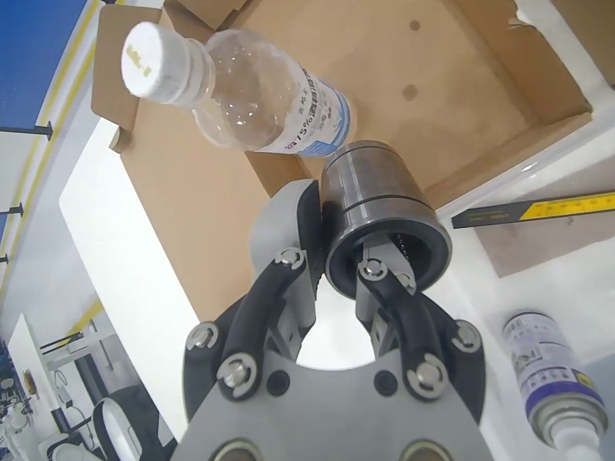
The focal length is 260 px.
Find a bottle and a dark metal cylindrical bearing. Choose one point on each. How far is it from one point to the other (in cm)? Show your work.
Bottle: pixel (247, 95), depth ~ 13.4 cm
Dark metal cylindrical bearing: pixel (371, 193), depth ~ 11.5 cm
Difference across the image ~ 8.1 cm
Depth difference = 13.4 - 11.5 = 1.9 cm
Straight-line distance = sqrt(difference across the image**2 + depth difference**2) = sqrt(8.1**2 + 1.9**2) = 8.3 cm
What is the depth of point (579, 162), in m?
0.189
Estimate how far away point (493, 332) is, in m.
0.228
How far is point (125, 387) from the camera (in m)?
2.004
